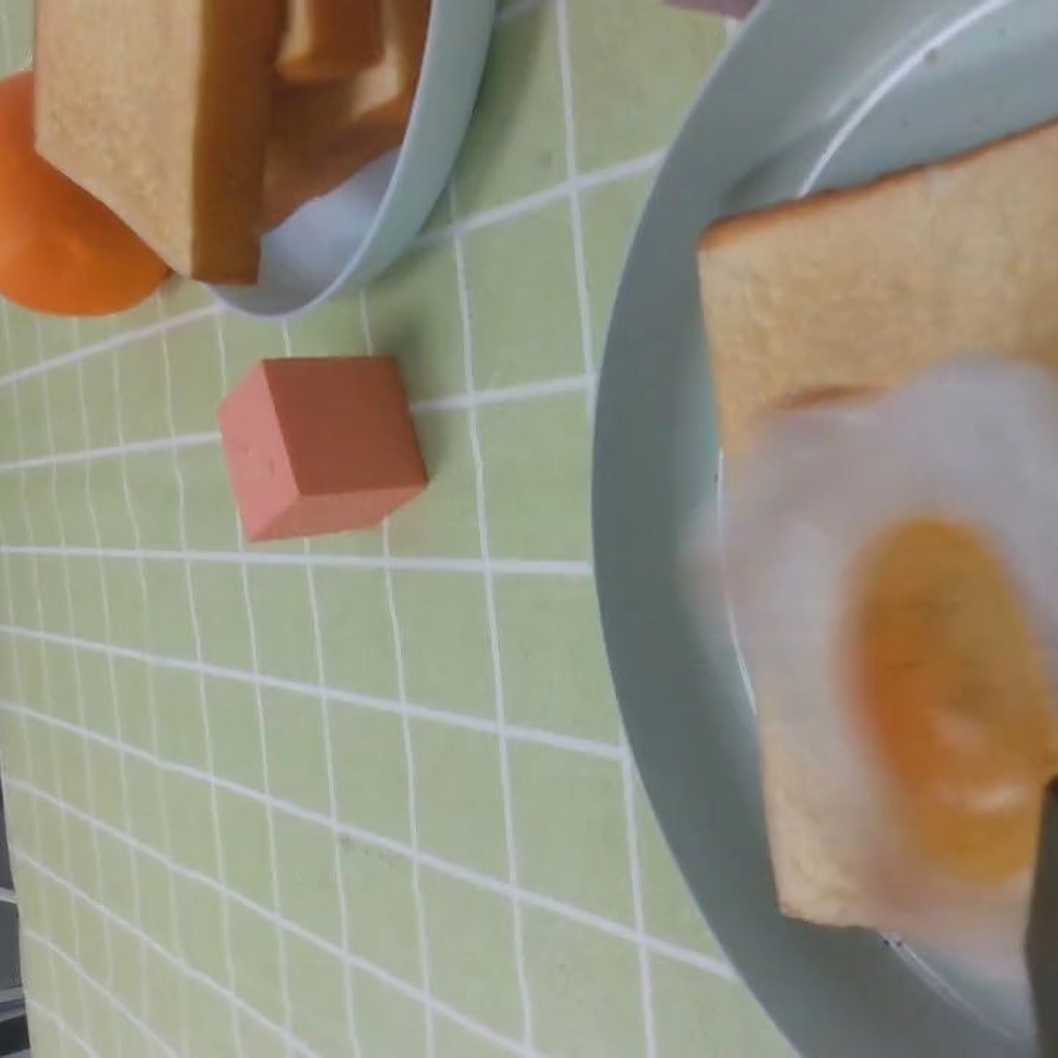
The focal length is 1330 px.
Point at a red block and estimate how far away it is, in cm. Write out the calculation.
Location: (325, 465)
Edge pixels: (229, 464), (412, 422)
Span in the image = √((412 - 229)² + (464 - 422)²) = 188 px
True span ≈ 4.7 cm
Distance = focal length × true span / span in the image = 1330 × 4.7 / 188 = 33.2 cm
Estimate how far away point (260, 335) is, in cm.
40.1
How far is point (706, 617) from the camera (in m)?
0.247
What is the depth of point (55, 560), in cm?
59.0
